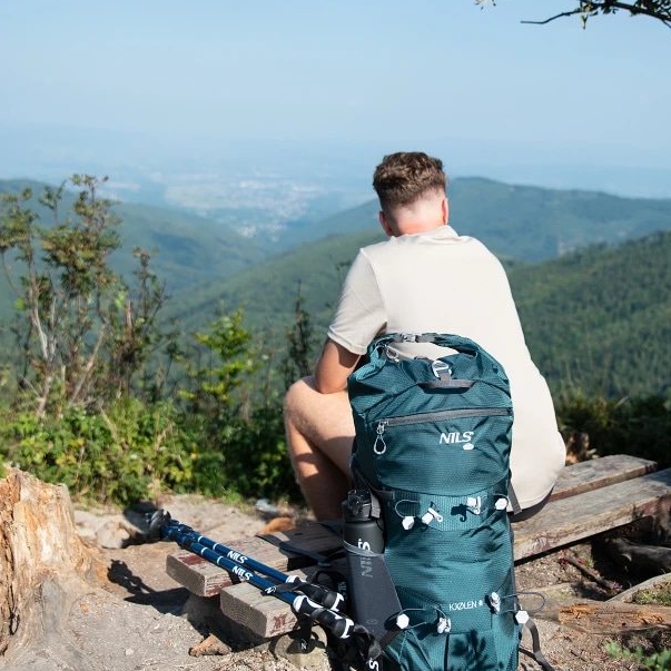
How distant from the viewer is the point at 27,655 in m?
3.41

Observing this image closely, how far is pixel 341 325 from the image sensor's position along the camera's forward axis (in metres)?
3.50

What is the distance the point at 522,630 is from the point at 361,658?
0.63 meters

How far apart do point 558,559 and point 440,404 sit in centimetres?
187

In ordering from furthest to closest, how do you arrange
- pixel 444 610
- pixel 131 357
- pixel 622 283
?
pixel 622 283 → pixel 131 357 → pixel 444 610

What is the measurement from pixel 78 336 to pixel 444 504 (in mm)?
4601

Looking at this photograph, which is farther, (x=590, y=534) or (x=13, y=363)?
(x=13, y=363)

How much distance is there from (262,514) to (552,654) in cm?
255

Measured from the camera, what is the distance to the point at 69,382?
678 cm

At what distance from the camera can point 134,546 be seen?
4925 mm

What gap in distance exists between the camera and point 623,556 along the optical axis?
4.31m

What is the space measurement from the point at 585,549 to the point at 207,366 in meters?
3.18

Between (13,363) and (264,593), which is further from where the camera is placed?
(13,363)

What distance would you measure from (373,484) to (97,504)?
296 cm

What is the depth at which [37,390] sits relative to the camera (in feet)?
21.8

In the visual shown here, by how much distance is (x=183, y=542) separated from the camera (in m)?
3.80

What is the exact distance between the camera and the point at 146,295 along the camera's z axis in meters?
6.90

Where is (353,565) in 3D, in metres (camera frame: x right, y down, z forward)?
(0.06, 0.77, 3.00)

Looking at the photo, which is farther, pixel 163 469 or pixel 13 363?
pixel 13 363

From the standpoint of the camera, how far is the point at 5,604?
386cm

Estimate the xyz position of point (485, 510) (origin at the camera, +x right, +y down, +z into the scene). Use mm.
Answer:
(500, 581, 2989)

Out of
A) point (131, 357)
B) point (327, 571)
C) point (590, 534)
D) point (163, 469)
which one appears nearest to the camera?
point (327, 571)

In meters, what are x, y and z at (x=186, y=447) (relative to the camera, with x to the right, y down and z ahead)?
(-0.99, 0.74, 5.85)
